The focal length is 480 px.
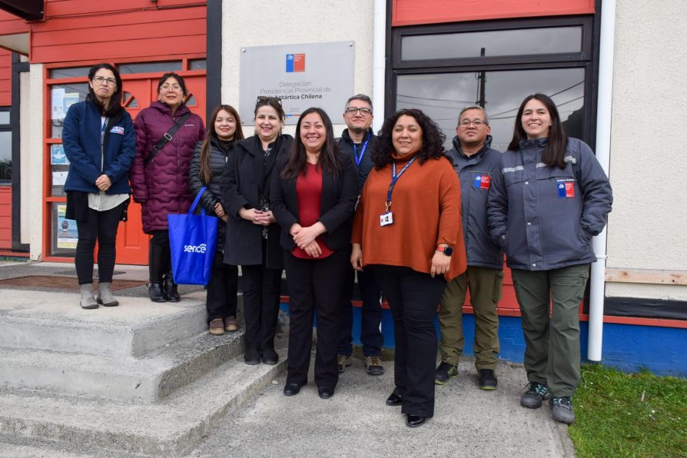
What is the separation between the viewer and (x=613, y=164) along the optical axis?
3801 millimetres

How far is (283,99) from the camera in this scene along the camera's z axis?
4453mm

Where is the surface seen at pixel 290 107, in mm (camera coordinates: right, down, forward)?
(-489, -1130, 4438)

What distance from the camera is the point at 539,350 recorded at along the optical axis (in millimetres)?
3162

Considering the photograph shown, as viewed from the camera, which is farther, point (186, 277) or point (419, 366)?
point (186, 277)

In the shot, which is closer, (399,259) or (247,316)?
(399,259)

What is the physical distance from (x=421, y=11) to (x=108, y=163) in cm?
286

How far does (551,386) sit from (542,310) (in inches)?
18.8

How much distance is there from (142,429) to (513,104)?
11.9ft

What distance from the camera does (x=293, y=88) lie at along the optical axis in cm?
441

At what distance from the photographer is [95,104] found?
136 inches

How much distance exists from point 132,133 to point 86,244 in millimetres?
880

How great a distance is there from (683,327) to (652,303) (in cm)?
27

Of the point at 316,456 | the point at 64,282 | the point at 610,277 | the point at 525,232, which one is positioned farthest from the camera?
the point at 64,282

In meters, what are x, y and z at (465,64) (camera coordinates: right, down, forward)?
(1.05, -1.42, 4.11)

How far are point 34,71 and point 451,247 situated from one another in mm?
5899

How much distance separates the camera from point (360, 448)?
8.33ft

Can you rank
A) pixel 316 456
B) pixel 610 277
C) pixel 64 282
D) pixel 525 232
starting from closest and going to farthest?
pixel 316 456 → pixel 525 232 → pixel 610 277 → pixel 64 282

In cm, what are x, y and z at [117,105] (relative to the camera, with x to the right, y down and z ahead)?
(-166, -90, 350)

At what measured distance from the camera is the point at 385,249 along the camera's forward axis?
279 centimetres

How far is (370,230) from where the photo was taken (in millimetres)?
2863

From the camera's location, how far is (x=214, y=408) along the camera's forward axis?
9.14 feet

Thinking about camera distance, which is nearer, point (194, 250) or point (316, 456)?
point (316, 456)
